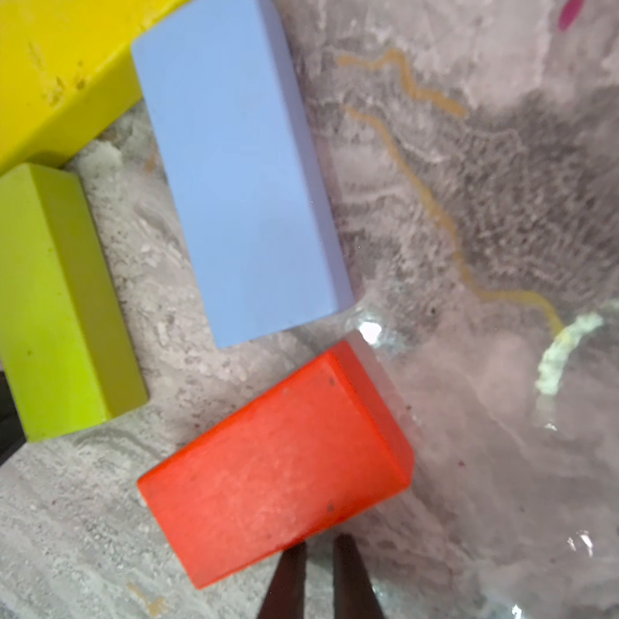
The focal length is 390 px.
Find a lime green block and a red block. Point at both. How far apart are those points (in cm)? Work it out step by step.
Lime green block: at (25, 226), depth ≈ 9.4 cm
Red block: at (309, 456), depth ≈ 8.0 cm
Difference in the image plane ≈ 8.3 cm
Depth difference = 9.4 - 8.0 = 1.4 cm
Straight-line distance = √(difference in the image plane² + depth difference²) = √(8.3² + 1.4²) = 8.4 cm
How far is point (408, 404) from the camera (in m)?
0.088
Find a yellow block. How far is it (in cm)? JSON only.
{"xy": [33, 80], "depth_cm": 8.7}
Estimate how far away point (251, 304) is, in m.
0.079
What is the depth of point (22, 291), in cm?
9.7
